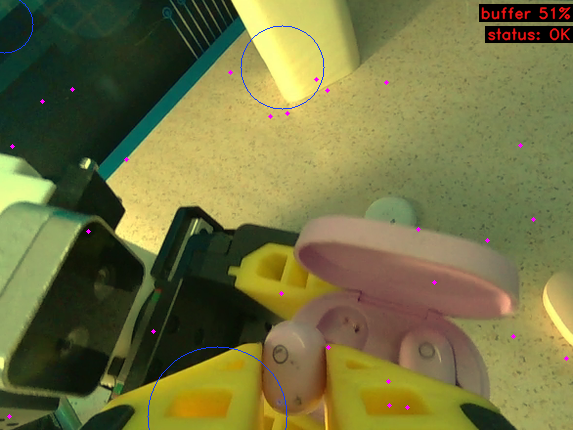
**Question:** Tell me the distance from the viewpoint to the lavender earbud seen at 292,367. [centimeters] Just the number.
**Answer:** 8.3

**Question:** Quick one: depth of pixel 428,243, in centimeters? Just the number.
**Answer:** 8.8

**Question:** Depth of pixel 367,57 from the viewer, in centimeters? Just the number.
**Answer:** 53.3

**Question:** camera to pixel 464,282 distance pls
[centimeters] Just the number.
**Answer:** 10.1

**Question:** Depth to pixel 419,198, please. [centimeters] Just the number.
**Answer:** 38.6

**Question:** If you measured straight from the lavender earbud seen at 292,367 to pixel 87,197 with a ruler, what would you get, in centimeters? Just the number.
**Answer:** 7.5

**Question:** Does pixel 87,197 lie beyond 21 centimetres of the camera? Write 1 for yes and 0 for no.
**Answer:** 0

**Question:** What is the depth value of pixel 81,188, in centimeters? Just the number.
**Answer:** 10.8

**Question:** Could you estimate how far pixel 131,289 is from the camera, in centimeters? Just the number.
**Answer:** 11.9

